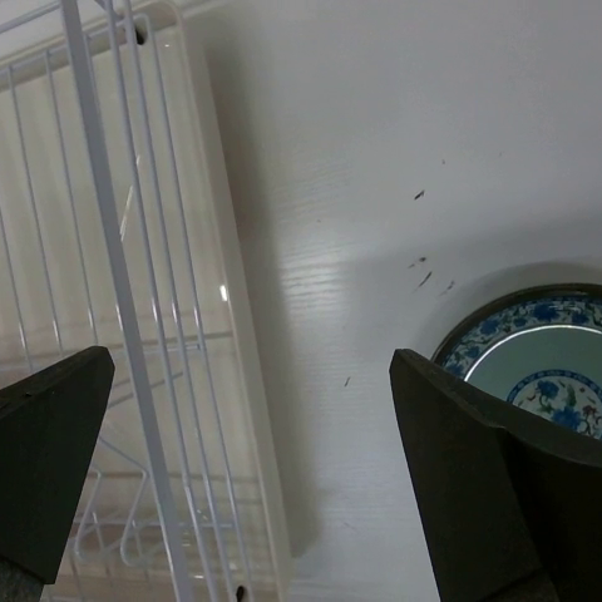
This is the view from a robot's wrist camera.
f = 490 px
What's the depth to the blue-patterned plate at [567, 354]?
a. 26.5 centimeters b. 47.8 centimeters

a. 26.5 centimeters

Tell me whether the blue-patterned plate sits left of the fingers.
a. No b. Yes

a. No

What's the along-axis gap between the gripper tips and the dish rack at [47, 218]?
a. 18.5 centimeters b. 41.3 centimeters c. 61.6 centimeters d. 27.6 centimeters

a. 18.5 centimeters

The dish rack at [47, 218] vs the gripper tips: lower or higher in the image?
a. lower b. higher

b. higher

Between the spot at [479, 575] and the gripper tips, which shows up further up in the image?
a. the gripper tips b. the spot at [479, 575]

a. the gripper tips

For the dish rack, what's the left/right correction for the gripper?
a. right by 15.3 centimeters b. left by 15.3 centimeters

b. left by 15.3 centimeters

